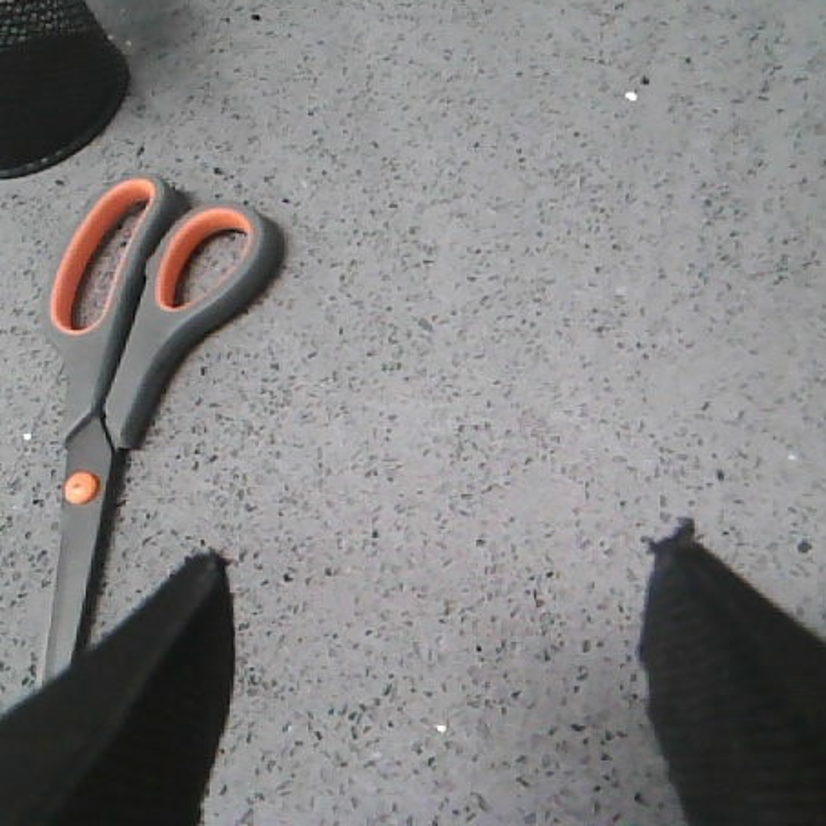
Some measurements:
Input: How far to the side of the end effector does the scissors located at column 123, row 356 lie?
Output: 10.3 cm to the left
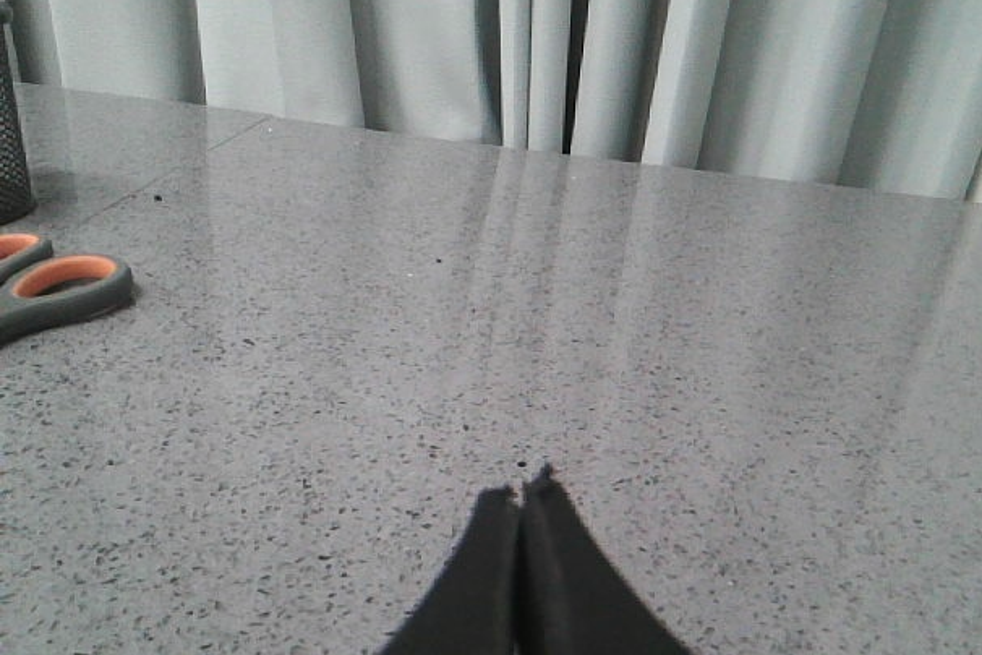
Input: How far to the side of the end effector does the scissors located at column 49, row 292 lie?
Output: 19.4 cm to the left
